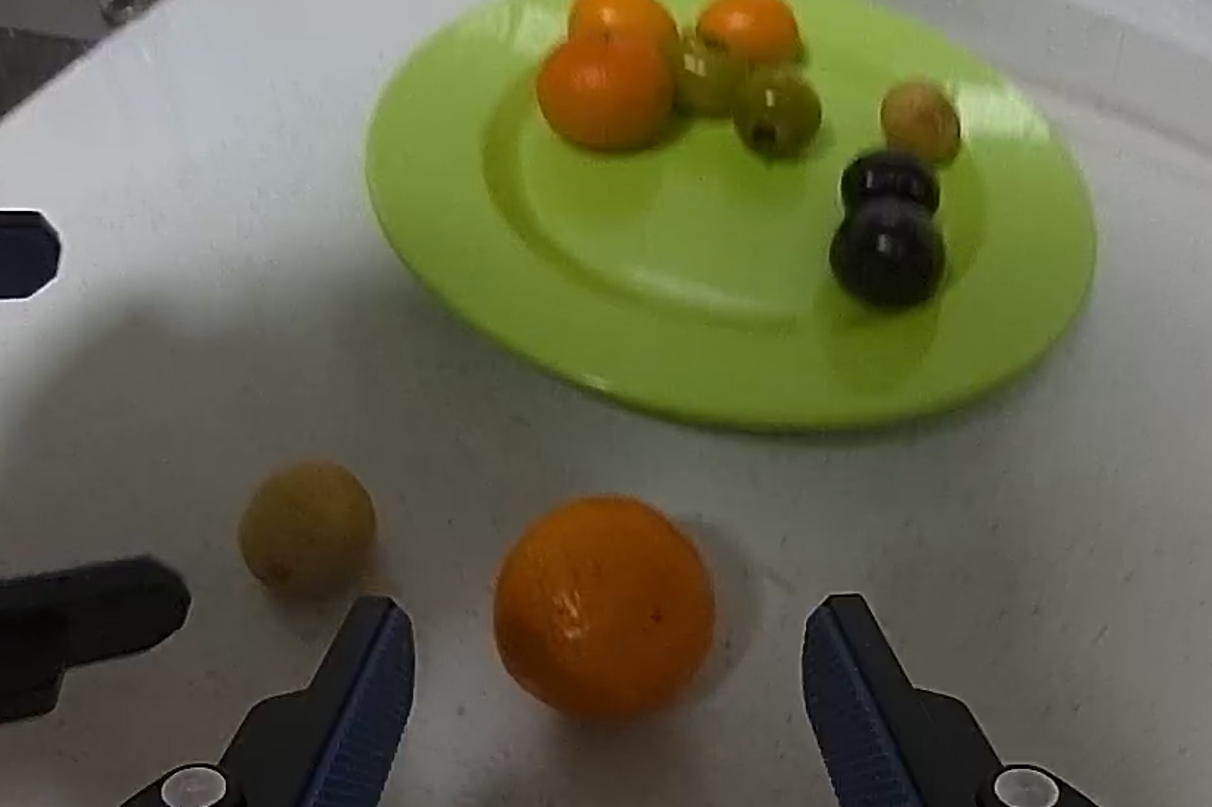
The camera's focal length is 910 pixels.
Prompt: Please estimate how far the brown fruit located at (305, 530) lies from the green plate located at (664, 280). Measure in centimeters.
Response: around 11.5 cm

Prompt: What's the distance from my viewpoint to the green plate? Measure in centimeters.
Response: around 23.4 cm

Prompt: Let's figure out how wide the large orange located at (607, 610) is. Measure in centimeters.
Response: around 3.8 cm

